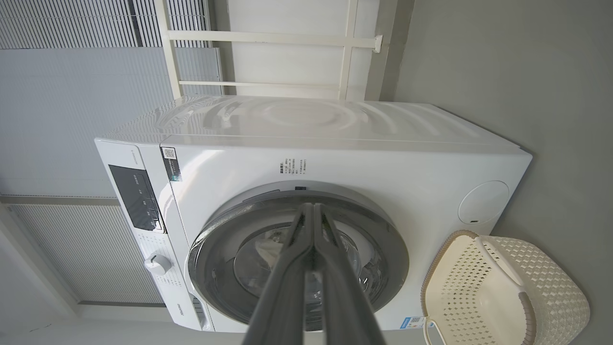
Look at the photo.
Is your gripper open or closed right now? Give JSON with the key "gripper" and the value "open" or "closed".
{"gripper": "closed"}
how far apart the surface at [208, 26] and the basket at [551, 288]
Measure in metres.
It comes to 1.293m.
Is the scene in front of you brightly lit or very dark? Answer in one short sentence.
The scene is fairly brightly lit.
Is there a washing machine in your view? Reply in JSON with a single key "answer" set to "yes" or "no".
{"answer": "yes"}
